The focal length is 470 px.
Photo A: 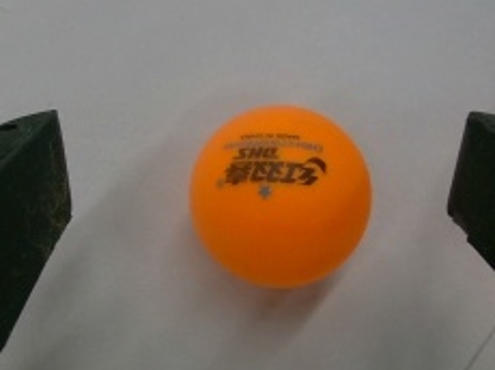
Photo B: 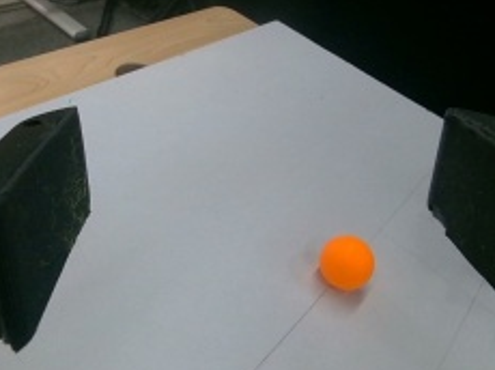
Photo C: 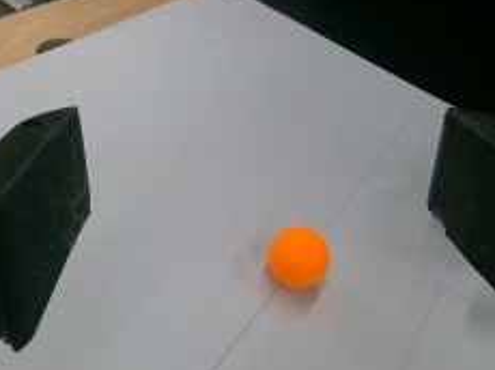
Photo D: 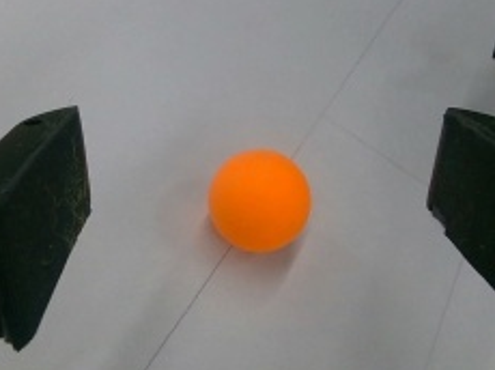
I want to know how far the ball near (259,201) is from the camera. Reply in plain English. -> The distance from the camera to the ball near (259,201) comes out to 0.167 metres.
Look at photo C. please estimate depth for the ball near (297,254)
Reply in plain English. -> The ball near (297,254) appears at a camera distance of 0.292 metres.
